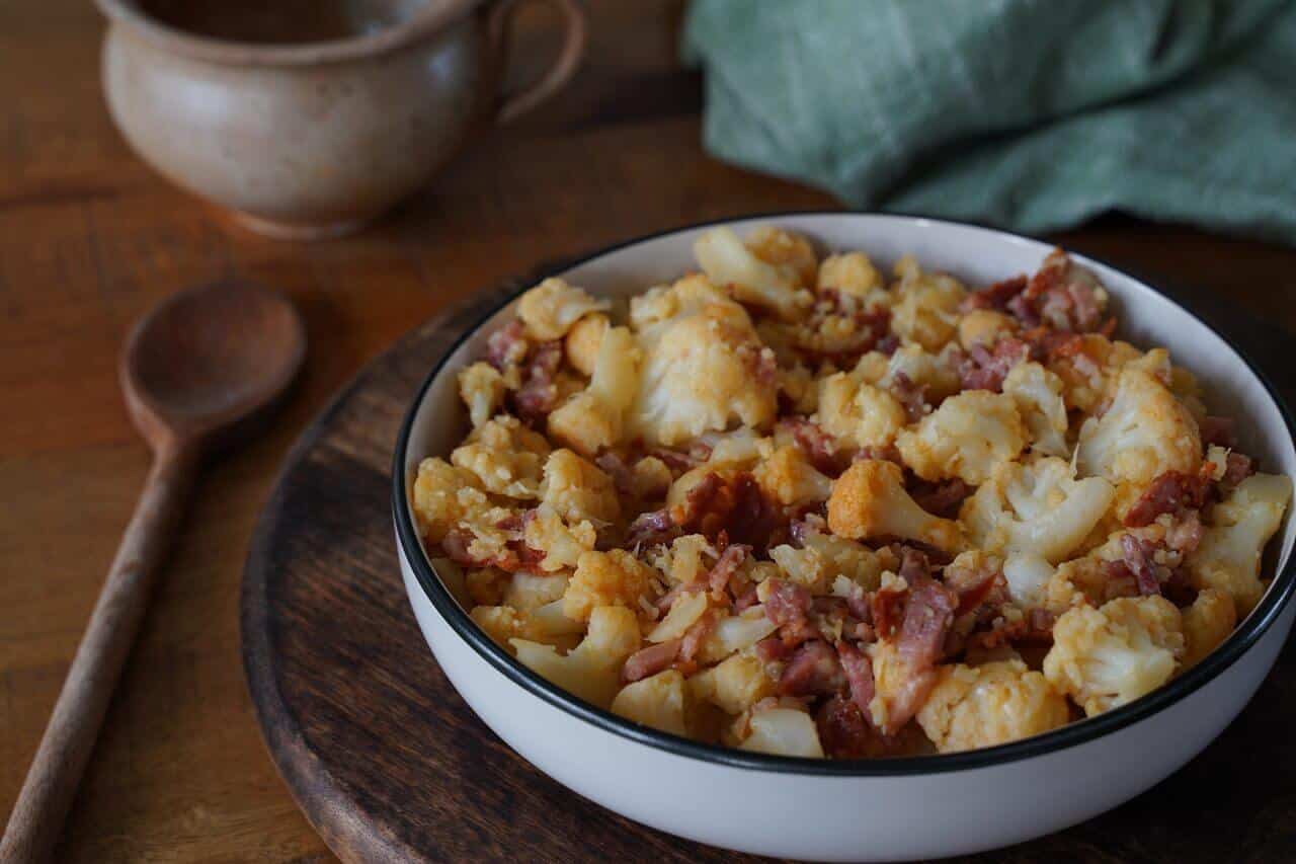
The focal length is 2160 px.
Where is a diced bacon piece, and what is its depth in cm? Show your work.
Position in the image: (925, 622)
Edge pixels: (915, 671), (934, 578)
Size in the image = √((934 − 915)² + (671 − 578)²) = 95 px
Physical size ≈ 1.9 cm
Depth = focal length × physical size / size in the image = 2160 × 1.9 / 95 = 43.2 cm
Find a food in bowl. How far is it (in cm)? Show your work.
Position in the image: (841, 506)
Edge pixels: (420, 480), (1276, 526)
Size in the image = √((1276 − 420)² + (526 − 480)²) = 857 px
Physical size ≈ 19.3 cm
Depth = focal length × physical size / size in the image = 2160 × 19.3 / 857 = 48.6 cm
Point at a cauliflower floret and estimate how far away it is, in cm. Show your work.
Position in the image: (990, 706)
Edge pixels: (917, 714), (1065, 698)
Size in the image = √((1065 − 917)² + (714 − 698)²) = 149 px
Physical size ≈ 3.0 cm
Depth = focal length × physical size / size in the image = 2160 × 3.0 / 149 = 43.5 cm
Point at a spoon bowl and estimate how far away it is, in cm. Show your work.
Position in the image: (211, 361)
Edge pixels: (130, 409), (295, 309)
Size in the image = √((295 − 130)² + (409 − 309)²) = 193 px
Physical size ≈ 5.5 cm
Depth = focal length × physical size / size in the image = 2160 × 5.5 / 193 = 61.6 cm
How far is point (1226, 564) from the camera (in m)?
0.469
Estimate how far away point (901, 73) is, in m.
0.677
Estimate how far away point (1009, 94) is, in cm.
67.6
